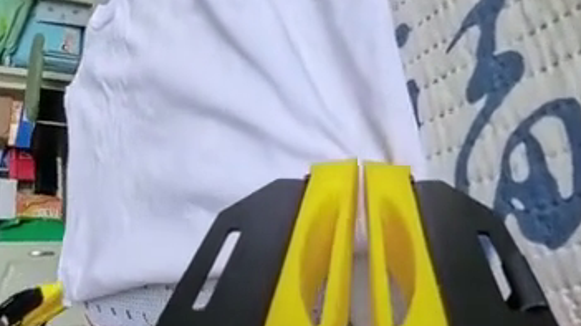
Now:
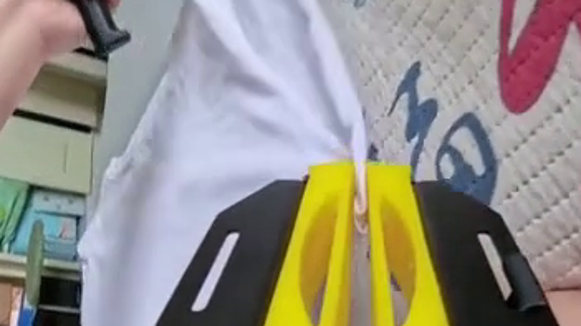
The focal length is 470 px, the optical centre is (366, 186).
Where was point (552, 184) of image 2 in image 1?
out of view
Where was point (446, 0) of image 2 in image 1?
out of view
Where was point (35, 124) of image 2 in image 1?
out of view
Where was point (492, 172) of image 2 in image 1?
out of view
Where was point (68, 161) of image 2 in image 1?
out of view
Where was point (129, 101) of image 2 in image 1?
out of view
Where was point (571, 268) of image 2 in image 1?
out of view
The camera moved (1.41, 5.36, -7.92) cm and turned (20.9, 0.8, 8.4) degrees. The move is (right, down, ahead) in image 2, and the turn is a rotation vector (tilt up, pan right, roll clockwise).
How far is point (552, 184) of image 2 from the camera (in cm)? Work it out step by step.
Same point in image 1: out of view, so can't triangulate
Depth: about 20.1 cm
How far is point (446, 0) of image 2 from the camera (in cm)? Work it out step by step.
Same point in image 1: out of view, so can't triangulate
Depth: about 25.7 cm
